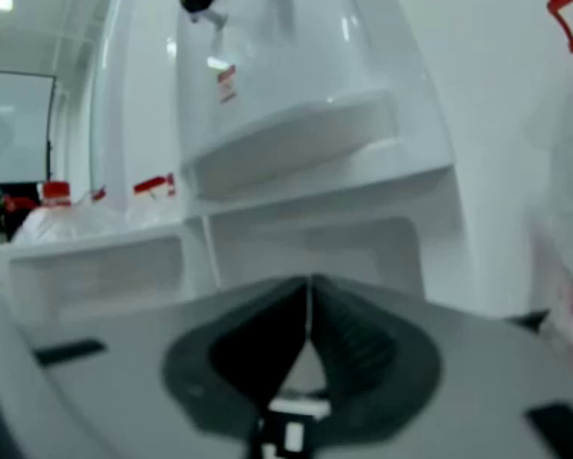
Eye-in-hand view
Question: In this picture, how far from the camera is pixel (378, 165)?
Answer: approx. 13 cm

Question: How far is pixel (128, 185) from where the picture was taken?
Answer: approx. 58 cm

Question: Tell me how far it is between pixel (249, 244) and pixel (244, 231).
Answer: approx. 5 cm

Question: Tell which is farther away: pixel (244, 231) or pixel (249, 244).
Answer: pixel (249, 244)

Question: From pixel (466, 141), how far is pixel (378, 165)?
Answer: approx. 13 cm

